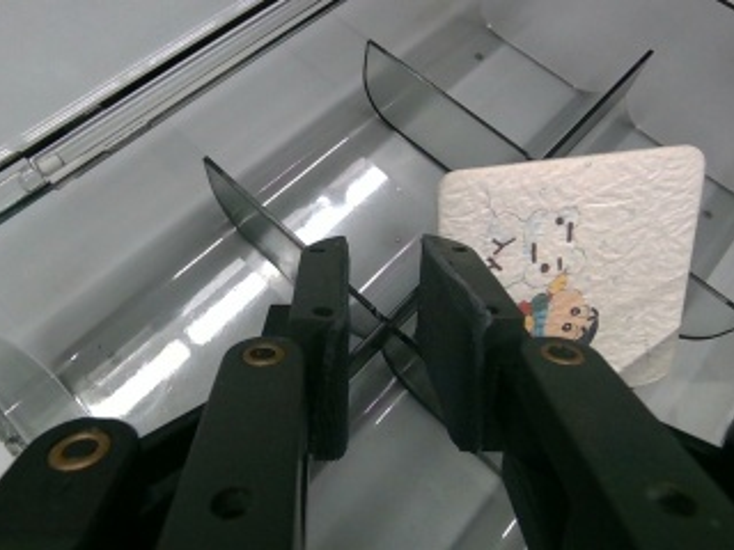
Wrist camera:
What's the depth of the small white card at (595, 246) in this frame? (in millimetres) A rough figure will do. 107
Report the point-to-point distance between the small white card at (595, 246) and the surface at (1, 46). (in millimetres) A rough figure will do. 191
Does the surface at (76, 301) appear closer to the camera than the surface at (572, 40) in this picture? Yes or no? Yes.
Let me check the distance from the surface at (466, 475) to the surface at (306, 305). (in millimetres) A rough figure will do. 69
Please tell me whether the surface at (1, 46) or the surface at (466, 475) is farther from the camera. surface at (1, 46)
Depth of the surface at (306, 305) from the viewer? (in millimetres) A rough figure will do. 77
If you stretched a string from the surface at (14, 182) straight to the surface at (76, 301), how long would it be? (in millimetres) A rough figure will do. 44
